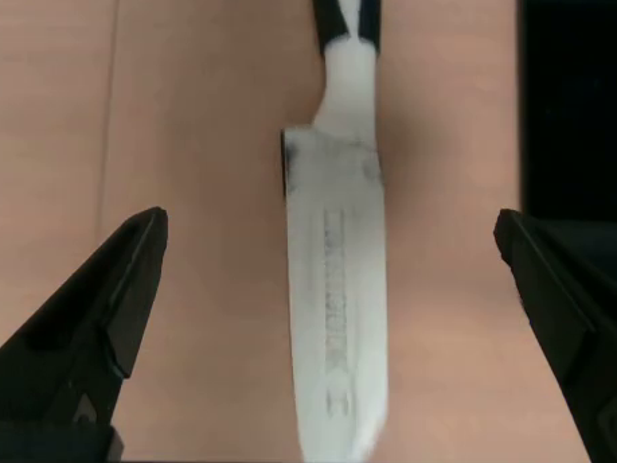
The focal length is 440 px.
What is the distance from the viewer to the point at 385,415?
0.204m

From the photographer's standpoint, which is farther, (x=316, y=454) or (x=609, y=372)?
(x=316, y=454)

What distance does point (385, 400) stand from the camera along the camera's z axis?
0.663ft

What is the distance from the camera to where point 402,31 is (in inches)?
8.91

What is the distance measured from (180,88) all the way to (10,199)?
100 mm

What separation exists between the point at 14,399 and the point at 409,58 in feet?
0.717

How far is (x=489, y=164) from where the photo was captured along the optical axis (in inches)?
8.68

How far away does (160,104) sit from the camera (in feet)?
0.721

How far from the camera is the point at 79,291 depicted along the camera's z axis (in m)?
0.086

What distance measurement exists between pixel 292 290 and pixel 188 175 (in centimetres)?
7.6

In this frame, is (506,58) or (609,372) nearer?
(609,372)

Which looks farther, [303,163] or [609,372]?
[303,163]

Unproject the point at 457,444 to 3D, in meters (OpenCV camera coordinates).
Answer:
(0.070, 0.100, 0.206)

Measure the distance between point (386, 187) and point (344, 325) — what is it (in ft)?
0.230

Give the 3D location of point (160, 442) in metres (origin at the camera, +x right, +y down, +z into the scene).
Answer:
(-0.068, 0.097, 0.201)

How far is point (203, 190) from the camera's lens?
0.706 ft

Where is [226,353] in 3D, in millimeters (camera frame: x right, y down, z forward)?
(-39, 57, 206)

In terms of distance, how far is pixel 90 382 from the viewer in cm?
7.7

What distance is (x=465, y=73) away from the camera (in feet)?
0.739

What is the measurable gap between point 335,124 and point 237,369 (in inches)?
4.86

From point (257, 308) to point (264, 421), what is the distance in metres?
0.052
